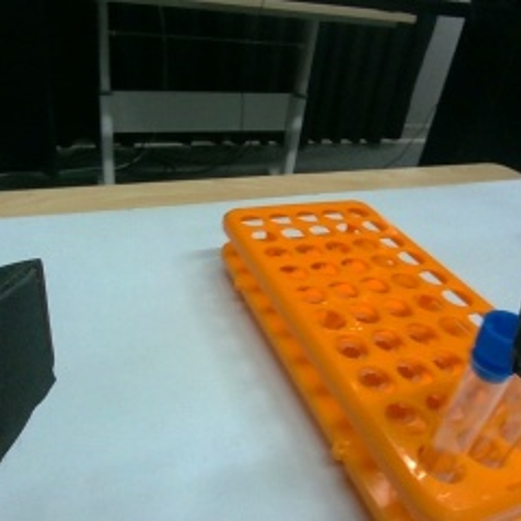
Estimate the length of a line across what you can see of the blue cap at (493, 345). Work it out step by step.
True span: about 2.2 cm
Edges: (489, 380), (498, 311)
Apparent span = sqrt((498 - 489)^2 + (380 - 311)^2) = 70 px
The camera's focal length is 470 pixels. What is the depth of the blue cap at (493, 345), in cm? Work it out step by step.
Depth = focal length * true span / apparent span = 470 * 2.2 / 70 = 14.8 cm
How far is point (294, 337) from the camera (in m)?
0.271
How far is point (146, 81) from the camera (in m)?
1.904
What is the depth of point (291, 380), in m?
0.279
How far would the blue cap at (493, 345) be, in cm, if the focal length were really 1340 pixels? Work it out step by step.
Depth = focal length * true span / apparent span = 1340 * 2.2 / 70 = 42.1 cm
